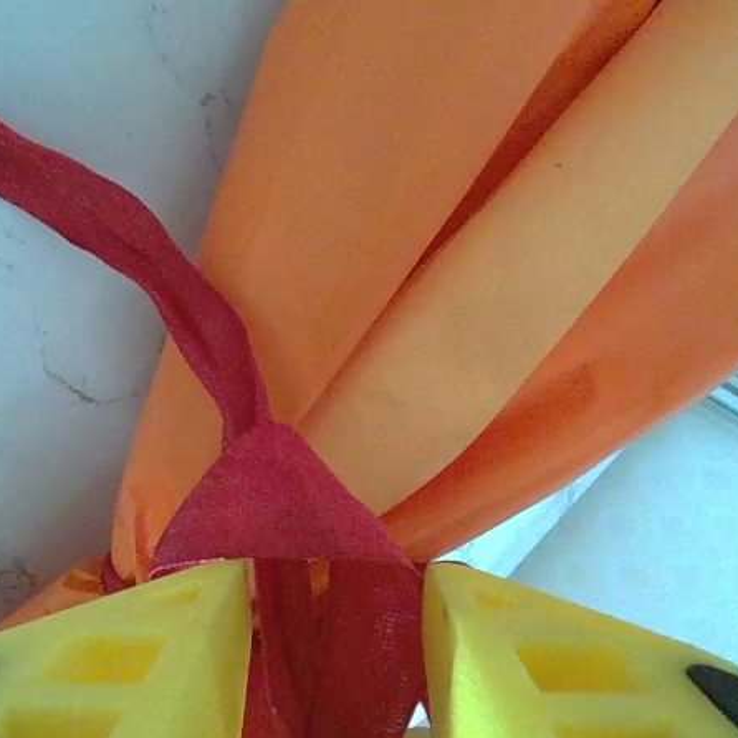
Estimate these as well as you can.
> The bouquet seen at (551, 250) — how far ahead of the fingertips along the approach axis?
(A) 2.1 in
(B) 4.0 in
A
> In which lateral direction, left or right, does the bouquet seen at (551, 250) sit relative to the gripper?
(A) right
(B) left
A
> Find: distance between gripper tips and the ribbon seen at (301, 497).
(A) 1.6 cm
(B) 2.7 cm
A
